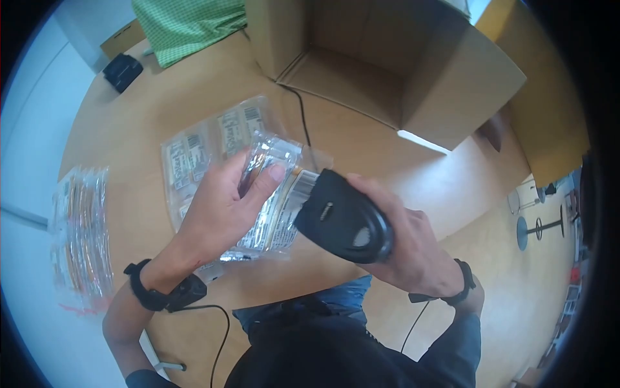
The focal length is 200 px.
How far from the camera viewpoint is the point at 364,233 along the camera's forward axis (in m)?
0.15

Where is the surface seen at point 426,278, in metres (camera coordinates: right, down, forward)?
(0.135, 0.078, 0.155)

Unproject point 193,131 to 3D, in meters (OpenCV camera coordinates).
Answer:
(-0.198, -0.137, 0.345)

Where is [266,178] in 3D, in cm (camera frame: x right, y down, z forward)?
(-2.5, -2.1, 18.8)

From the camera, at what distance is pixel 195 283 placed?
8.47 inches

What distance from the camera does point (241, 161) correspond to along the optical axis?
18.0cm

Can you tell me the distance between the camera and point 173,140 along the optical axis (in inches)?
13.43

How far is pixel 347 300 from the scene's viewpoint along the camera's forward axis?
1.545 ft

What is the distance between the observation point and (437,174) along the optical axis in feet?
1.06

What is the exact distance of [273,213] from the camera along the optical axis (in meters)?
0.23

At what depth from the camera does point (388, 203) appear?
14.7cm

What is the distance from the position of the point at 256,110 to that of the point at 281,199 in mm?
222

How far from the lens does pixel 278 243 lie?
0.782 ft
